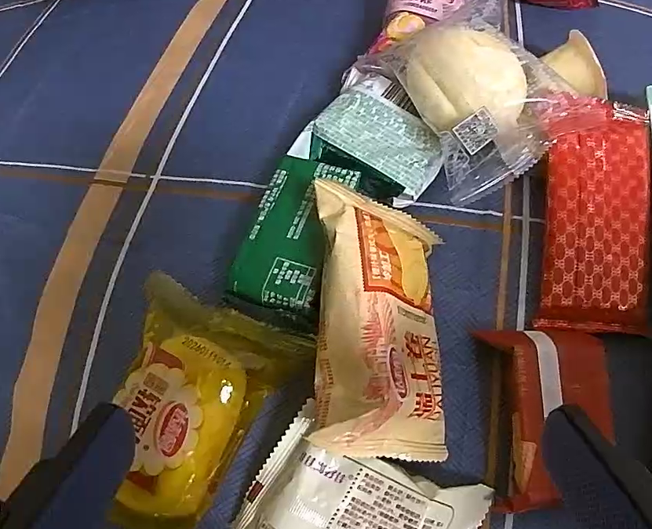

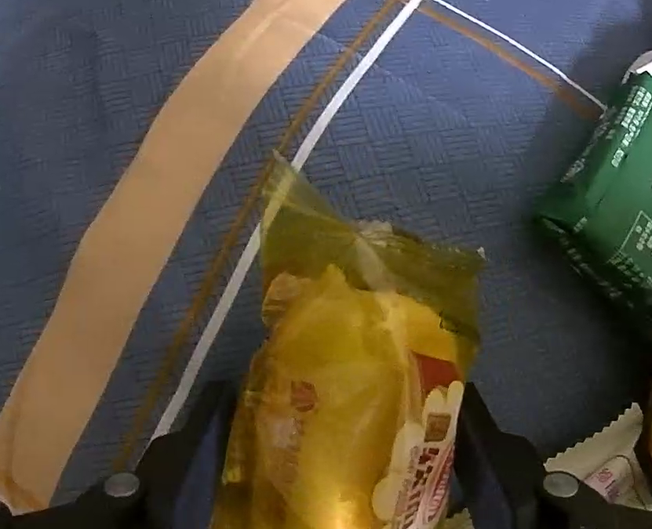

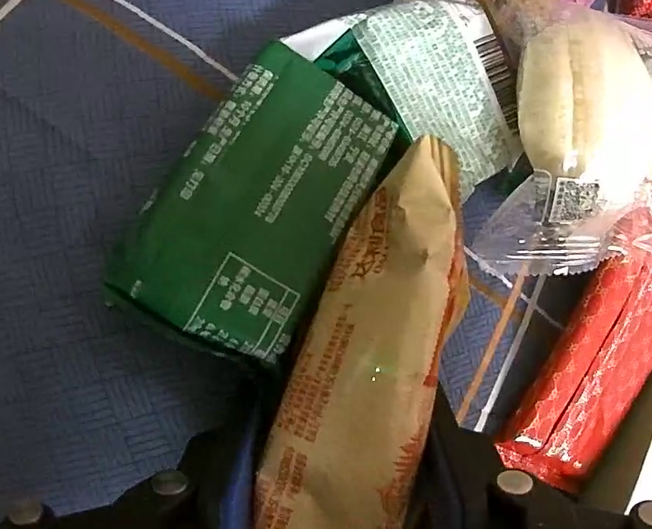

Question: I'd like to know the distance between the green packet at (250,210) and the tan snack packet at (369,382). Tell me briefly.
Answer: About 45 millimetres.

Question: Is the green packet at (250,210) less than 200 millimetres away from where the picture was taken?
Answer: Yes

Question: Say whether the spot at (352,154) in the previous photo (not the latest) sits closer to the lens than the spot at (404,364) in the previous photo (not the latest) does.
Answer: No

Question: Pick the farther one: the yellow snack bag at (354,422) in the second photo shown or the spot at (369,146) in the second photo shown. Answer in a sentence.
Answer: It's the spot at (369,146) in the second photo shown.

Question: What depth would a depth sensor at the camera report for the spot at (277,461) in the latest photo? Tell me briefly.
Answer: Close to 92 millimetres.

